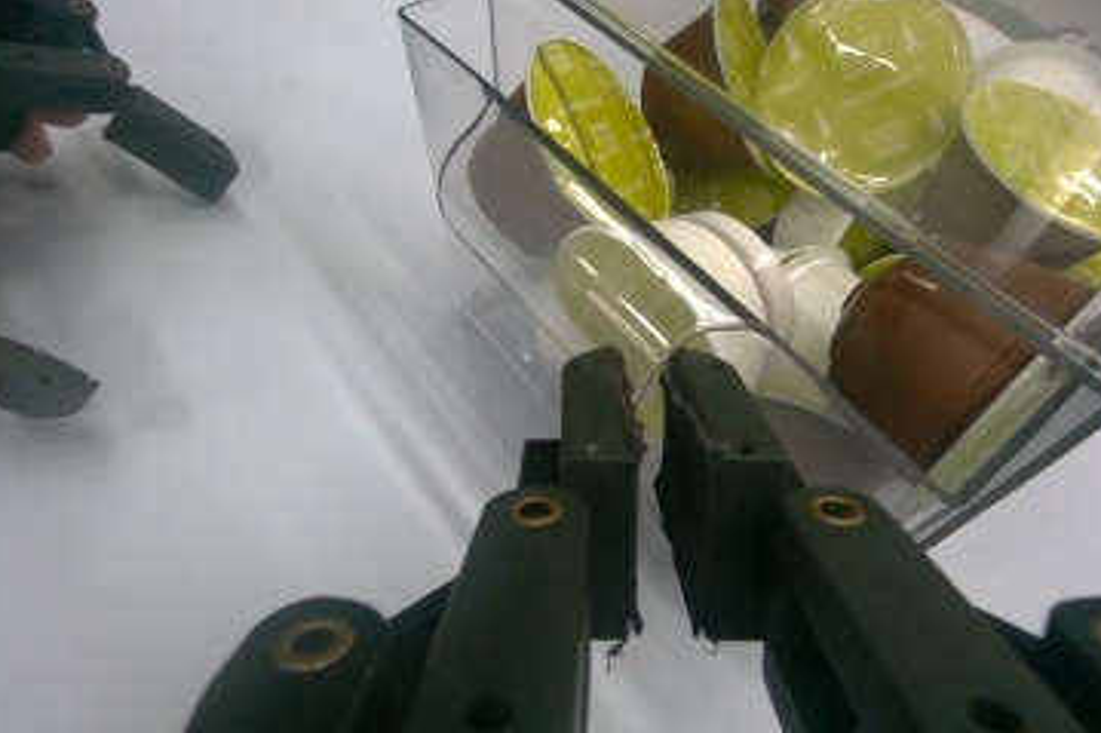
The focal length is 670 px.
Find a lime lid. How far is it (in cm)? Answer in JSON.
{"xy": [584, 108], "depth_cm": 16.0}
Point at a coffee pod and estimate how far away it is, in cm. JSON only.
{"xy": [927, 357], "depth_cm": 10.7}
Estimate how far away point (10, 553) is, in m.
0.178
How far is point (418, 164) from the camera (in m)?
0.269
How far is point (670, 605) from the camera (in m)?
0.177
